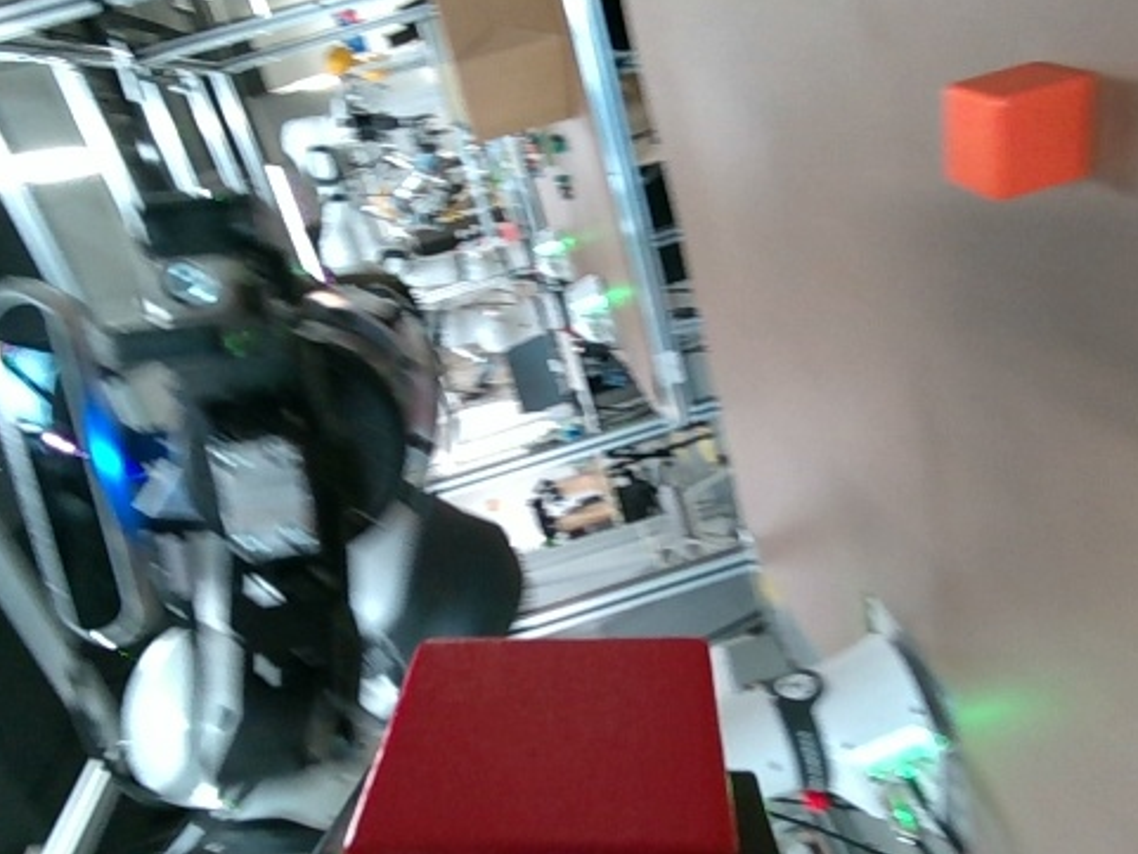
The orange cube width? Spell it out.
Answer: Sixty-nine millimetres.
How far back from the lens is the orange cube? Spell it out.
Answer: Four hundred thirty-three millimetres.
